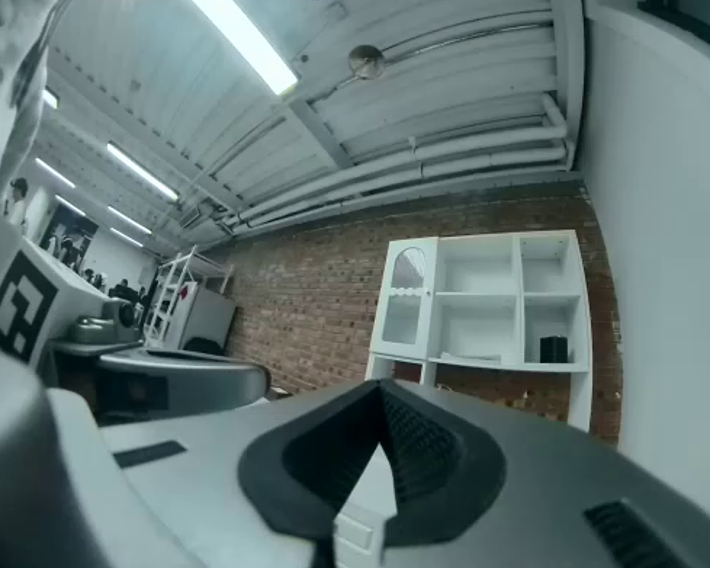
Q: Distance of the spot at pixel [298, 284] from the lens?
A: About 2.151 m
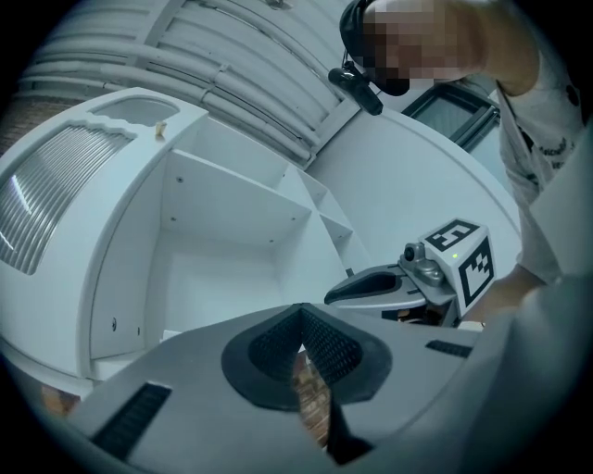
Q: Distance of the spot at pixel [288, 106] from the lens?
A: About 1.117 m
